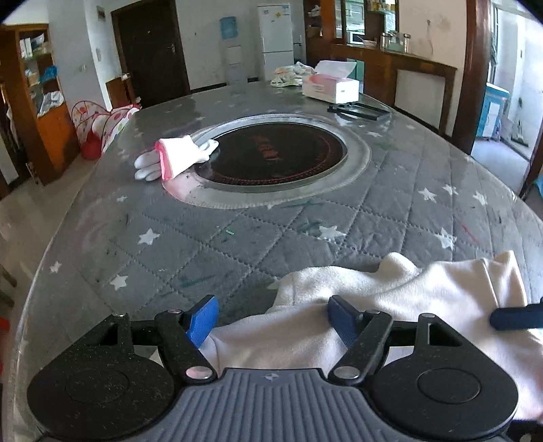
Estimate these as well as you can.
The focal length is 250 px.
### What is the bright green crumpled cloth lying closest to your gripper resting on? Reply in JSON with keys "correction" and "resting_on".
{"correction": "the crumpled cloth is white, not bright green", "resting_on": "the table"}

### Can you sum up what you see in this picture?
A black gripper with blue fingertips is over a crumpled white cloth on a grey, star-patterned table that also holds a round black disc, a pink and white item and a small box, with wooden doors and furniture in the background.

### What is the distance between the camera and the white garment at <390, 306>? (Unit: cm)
14.5 centimeters.

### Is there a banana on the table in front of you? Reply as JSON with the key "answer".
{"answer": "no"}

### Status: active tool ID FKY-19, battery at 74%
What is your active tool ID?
FKY-19

